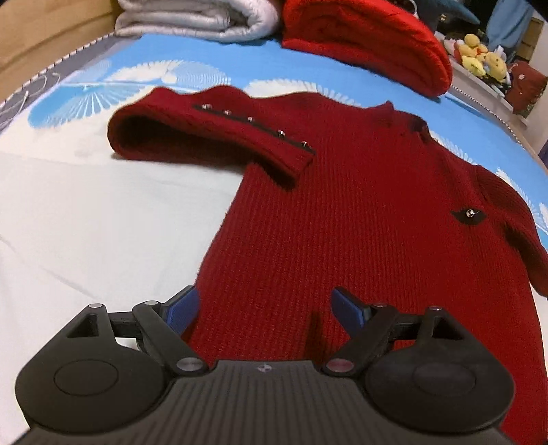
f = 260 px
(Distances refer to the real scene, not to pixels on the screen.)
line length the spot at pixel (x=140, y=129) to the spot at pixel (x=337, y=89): 394 mm
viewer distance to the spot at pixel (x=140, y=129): 245 mm
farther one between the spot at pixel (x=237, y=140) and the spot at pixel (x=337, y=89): The spot at pixel (x=337, y=89)
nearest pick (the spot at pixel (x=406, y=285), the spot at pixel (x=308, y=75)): The spot at pixel (x=406, y=285)
